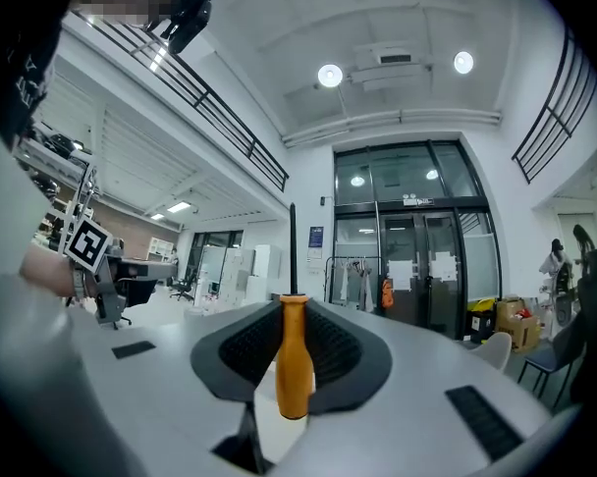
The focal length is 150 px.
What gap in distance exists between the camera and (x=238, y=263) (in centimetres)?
317.1

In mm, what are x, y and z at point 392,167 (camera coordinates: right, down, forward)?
(2263, -1683, 3015)

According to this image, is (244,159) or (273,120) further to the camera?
(273,120)

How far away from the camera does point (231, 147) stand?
1.85 m

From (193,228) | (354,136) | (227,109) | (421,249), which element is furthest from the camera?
(193,228)

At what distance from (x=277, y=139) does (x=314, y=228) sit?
273.2 centimetres

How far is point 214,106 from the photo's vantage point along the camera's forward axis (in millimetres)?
1729

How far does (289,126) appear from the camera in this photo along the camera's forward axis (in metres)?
3.84

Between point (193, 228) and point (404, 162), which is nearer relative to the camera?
point (404, 162)

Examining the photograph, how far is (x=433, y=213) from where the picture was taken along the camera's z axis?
7.761ft

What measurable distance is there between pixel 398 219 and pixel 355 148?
2.26 m

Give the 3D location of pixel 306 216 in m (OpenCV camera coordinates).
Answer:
(0.185, -0.487, 3.245)

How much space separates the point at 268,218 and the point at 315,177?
1.55m

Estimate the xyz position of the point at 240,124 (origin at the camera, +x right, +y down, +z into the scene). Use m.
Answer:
(-1.114, -2.176, 2.279)

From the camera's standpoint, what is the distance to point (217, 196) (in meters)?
3.13

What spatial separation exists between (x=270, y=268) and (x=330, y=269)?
1.18 metres

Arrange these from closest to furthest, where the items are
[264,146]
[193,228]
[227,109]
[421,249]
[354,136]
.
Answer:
[227,109], [421,249], [264,146], [354,136], [193,228]

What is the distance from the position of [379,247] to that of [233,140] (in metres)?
3.37

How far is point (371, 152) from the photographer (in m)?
3.33

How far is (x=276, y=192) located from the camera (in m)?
2.87

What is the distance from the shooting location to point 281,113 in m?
3.42

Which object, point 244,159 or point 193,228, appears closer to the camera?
point 244,159

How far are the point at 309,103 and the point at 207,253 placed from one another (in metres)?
5.85
